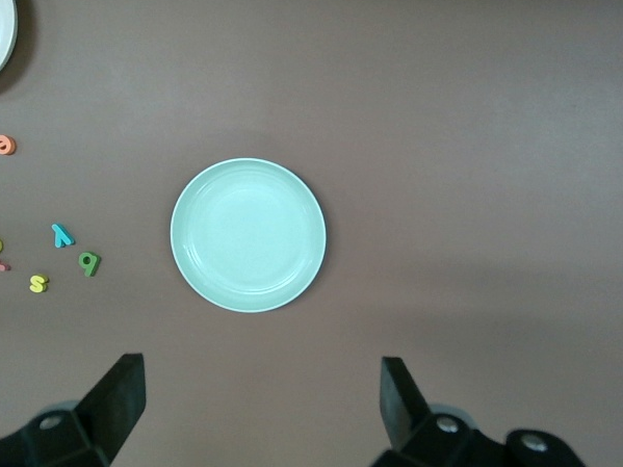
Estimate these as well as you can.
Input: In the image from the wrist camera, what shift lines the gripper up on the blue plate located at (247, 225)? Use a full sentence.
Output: Getting the TCP in line with the blue plate located at (247, 225) takes 4.6 centimeters to the left and 0.9 centimeters up.
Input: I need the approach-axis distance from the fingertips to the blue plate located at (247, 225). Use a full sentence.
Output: For the fingertips to be even with the blue plate located at (247, 225), the arm must advance 36.9 centimeters.
